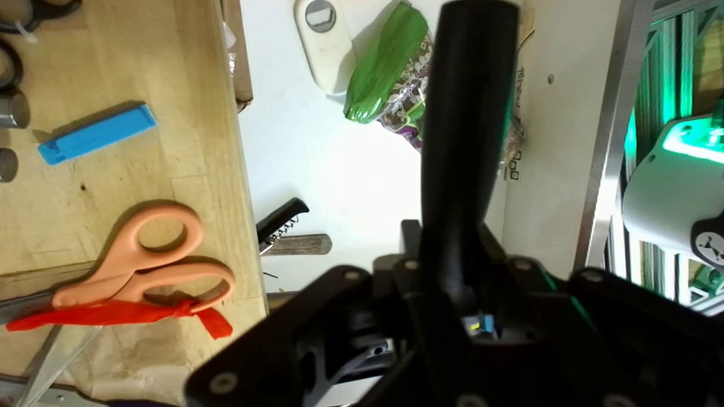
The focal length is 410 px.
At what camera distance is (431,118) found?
0.137 metres

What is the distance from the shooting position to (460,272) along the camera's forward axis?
14.6 centimetres

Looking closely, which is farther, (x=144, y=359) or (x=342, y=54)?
(x=342, y=54)

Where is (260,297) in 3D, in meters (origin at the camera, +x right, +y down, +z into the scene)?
(-0.079, 0.070, 0.313)

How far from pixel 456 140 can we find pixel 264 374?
8.9 cm

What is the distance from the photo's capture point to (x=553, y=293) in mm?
107

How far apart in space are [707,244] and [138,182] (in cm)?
52.5

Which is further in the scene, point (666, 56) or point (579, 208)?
point (666, 56)

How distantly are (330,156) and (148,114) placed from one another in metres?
0.257

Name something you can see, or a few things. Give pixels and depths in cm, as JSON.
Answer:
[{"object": "handle", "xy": [471, 107], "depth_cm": 12.9}, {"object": "corkscrew", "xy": [281, 219], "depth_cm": 49.7}]

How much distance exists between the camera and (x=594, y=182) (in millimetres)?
395

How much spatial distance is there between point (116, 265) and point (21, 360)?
106mm

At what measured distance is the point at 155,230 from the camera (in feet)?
0.902

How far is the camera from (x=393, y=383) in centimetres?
8.5

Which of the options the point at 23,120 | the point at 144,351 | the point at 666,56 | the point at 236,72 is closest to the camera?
the point at 23,120

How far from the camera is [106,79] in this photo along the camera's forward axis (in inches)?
9.40

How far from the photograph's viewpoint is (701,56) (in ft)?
1.578

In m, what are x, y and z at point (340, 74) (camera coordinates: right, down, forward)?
(-0.027, -0.139, 0.444)
